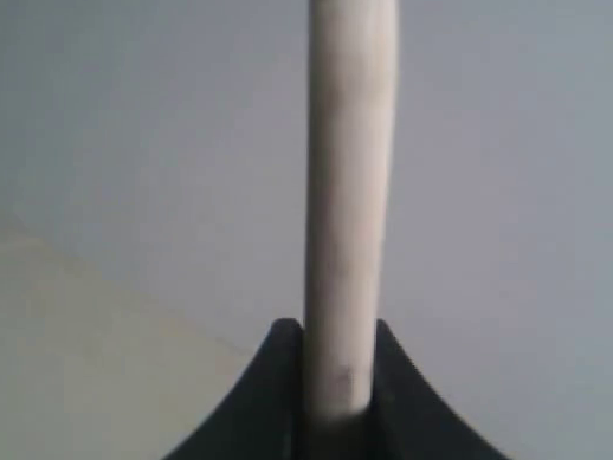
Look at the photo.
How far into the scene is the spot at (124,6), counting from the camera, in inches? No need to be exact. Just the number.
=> 31
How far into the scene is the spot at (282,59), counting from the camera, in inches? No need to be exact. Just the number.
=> 26
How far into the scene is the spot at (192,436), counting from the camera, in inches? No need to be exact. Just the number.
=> 3
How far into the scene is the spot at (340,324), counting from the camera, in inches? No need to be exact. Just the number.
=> 3
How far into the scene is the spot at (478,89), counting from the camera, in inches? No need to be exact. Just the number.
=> 21
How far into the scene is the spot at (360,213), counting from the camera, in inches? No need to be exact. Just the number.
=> 3
